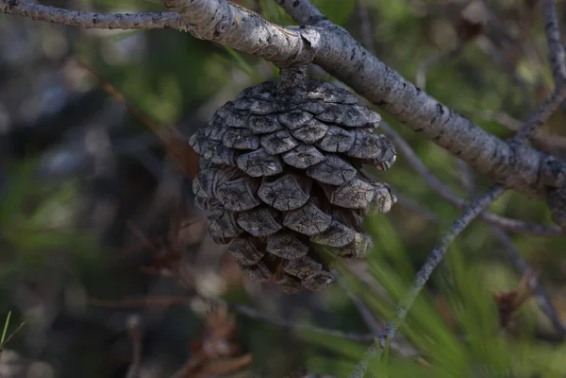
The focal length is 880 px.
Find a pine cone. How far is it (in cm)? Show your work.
Location: (291, 179)
Edge pixels: (280, 288), (303, 67)
Span in pixels = sqrt((303 - 280)^2 + (288 - 67)^2) = 222 px
True span ≈ 7.3 cm
Depth = focal length * true span / span in pixels = 880 * 7.3 / 222 = 28.9 cm
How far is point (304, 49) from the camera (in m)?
0.283
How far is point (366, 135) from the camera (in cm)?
29.0
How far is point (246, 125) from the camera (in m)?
0.289
